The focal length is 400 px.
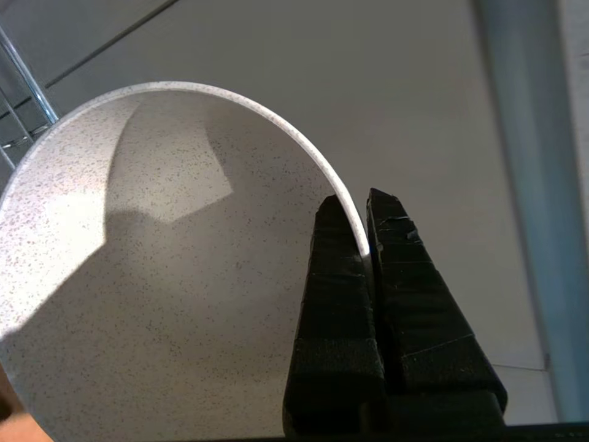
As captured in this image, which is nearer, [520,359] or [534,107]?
[534,107]

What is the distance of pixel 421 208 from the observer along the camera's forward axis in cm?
25.3

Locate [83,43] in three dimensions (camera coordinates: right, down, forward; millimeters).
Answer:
(-162, -137, 324)

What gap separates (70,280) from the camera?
0.545ft

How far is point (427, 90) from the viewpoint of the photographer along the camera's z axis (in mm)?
213

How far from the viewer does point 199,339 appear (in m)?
0.174

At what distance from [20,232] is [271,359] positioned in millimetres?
104

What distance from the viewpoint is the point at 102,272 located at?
17.3 centimetres

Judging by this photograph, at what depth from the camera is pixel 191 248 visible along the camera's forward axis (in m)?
0.177

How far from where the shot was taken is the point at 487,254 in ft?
0.810

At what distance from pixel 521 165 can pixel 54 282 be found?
0.227 m

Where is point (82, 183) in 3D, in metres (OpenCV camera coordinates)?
(-0.080, -0.014, 0.159)

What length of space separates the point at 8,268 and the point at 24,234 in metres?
0.013

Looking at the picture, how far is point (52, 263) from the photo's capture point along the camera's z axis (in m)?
0.162

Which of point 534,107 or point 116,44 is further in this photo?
point 116,44

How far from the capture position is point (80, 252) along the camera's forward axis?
169mm

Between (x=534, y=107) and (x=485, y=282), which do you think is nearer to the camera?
(x=534, y=107)

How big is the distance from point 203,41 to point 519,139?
203mm

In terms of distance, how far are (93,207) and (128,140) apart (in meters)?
0.033

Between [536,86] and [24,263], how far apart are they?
232 millimetres

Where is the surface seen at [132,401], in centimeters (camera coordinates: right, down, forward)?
(-6.4, 7.2, 16.3)
